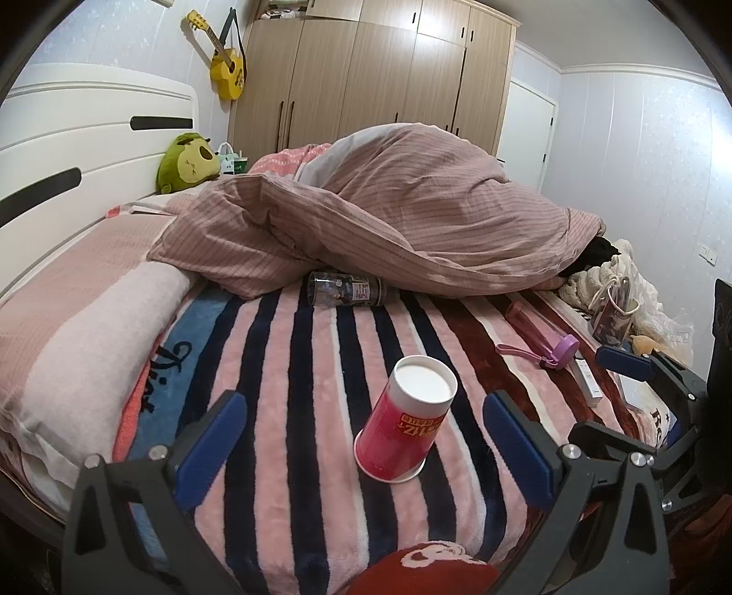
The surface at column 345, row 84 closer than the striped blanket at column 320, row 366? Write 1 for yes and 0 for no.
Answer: 0
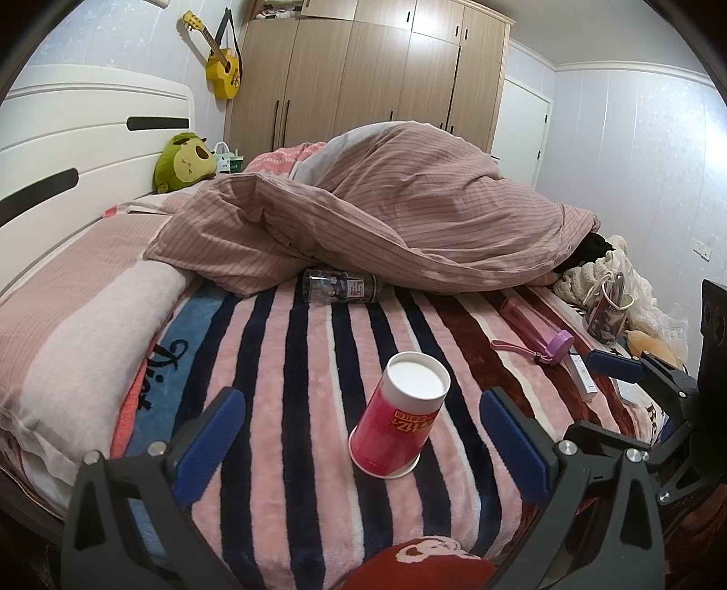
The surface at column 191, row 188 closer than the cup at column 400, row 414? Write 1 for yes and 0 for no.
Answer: 0
